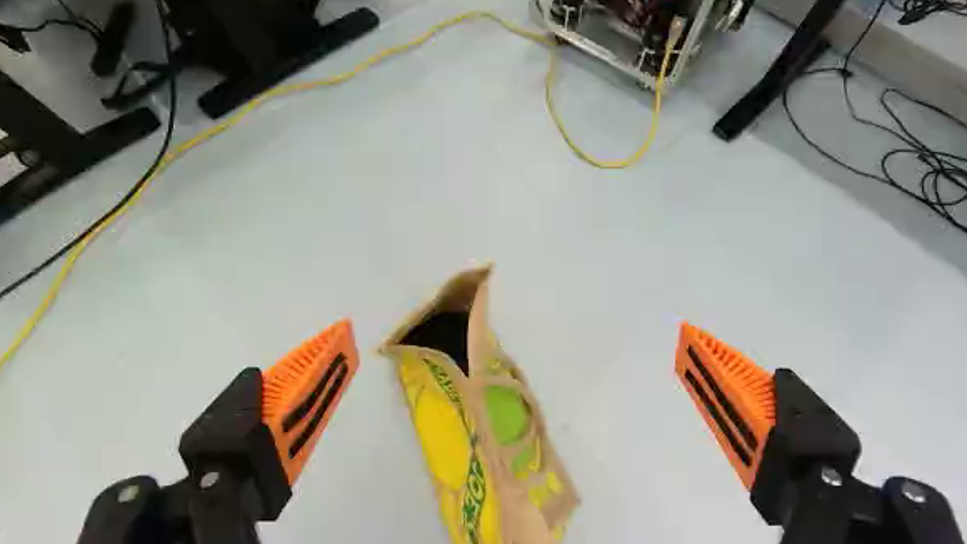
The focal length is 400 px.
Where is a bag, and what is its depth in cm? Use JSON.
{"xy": [504, 486], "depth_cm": 49.1}
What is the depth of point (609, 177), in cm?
103.5
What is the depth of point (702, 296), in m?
0.903
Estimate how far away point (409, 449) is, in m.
0.760
